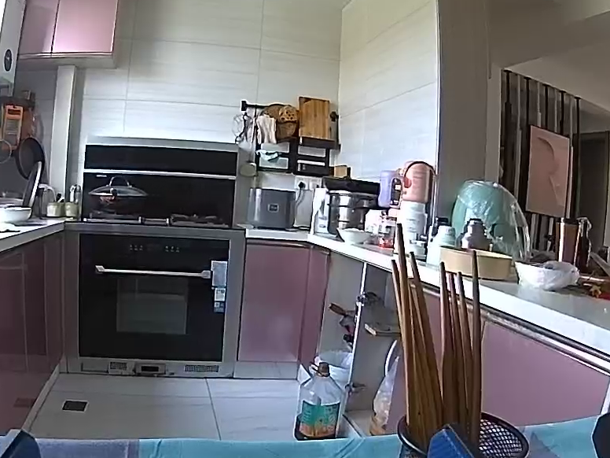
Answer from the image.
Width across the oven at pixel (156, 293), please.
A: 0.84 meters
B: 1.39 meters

A: 0.84 meters

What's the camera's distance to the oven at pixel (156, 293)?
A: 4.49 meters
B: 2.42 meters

B: 2.42 meters

